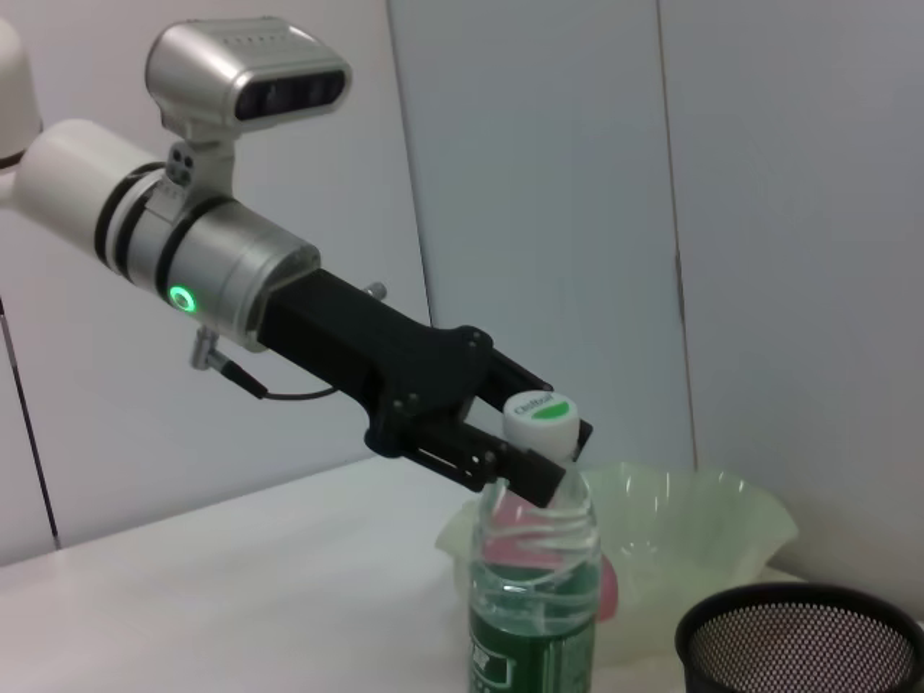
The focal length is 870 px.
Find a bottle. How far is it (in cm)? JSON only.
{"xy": [534, 595], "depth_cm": 37.3}
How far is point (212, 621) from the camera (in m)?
0.607
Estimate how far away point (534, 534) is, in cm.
37.1
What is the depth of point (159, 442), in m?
0.824
